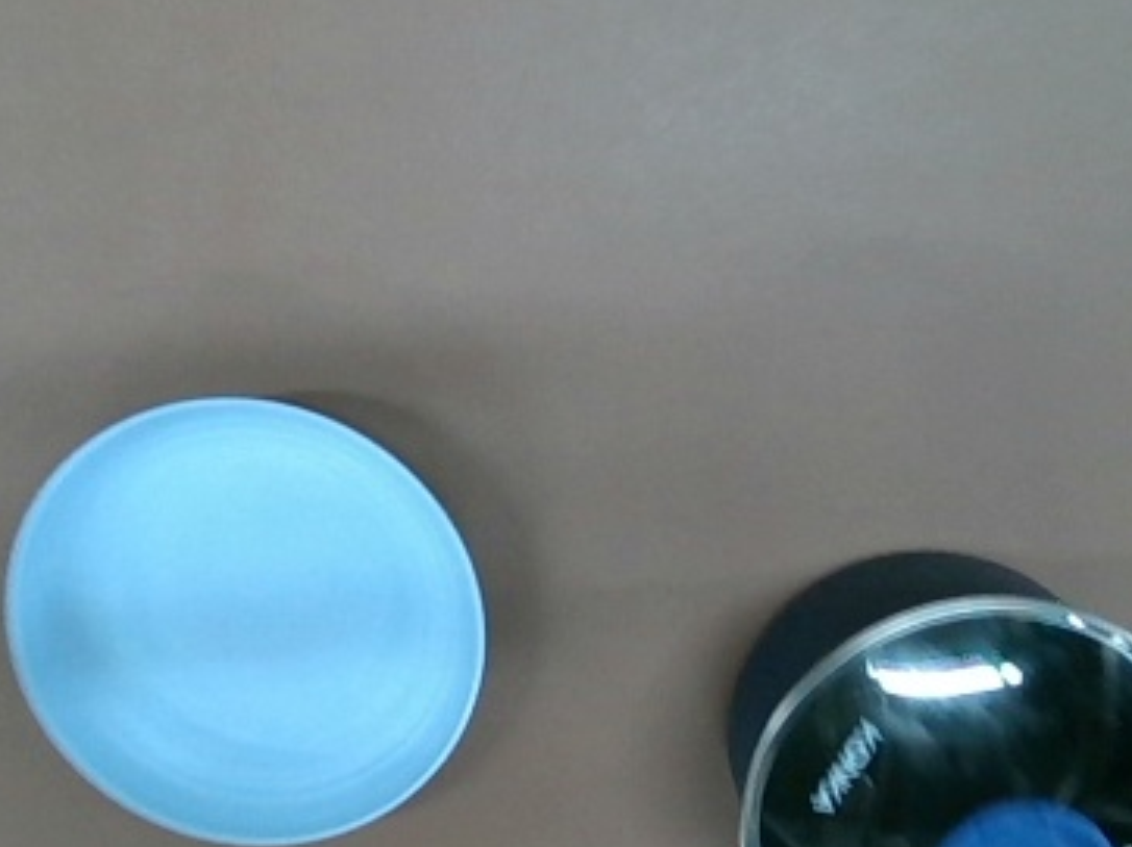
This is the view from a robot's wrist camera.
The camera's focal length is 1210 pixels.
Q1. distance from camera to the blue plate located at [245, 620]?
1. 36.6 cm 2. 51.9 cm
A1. 2.

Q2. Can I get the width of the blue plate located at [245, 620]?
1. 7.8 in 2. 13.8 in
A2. 1.

